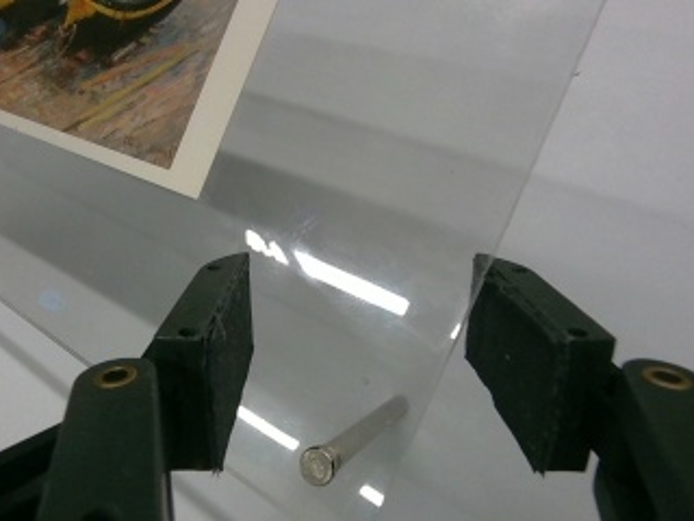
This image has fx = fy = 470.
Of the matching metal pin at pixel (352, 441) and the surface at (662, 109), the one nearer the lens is the matching metal pin at pixel (352, 441).
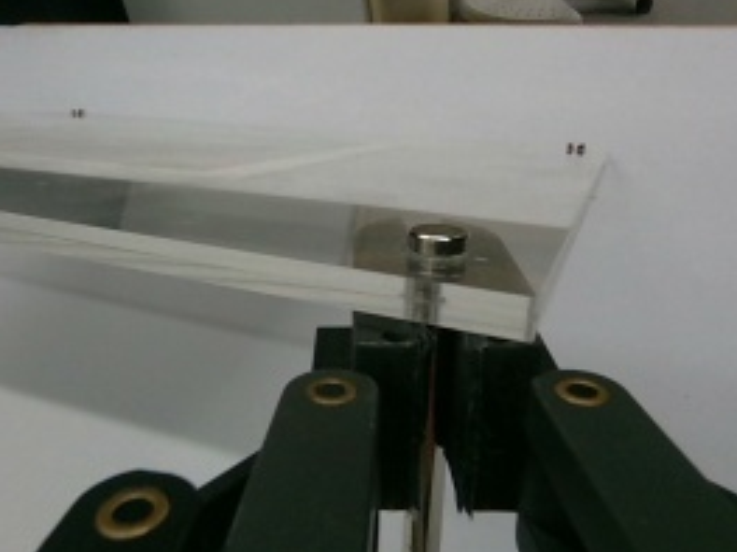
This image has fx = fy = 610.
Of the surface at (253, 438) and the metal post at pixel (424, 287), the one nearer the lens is the metal post at pixel (424, 287).
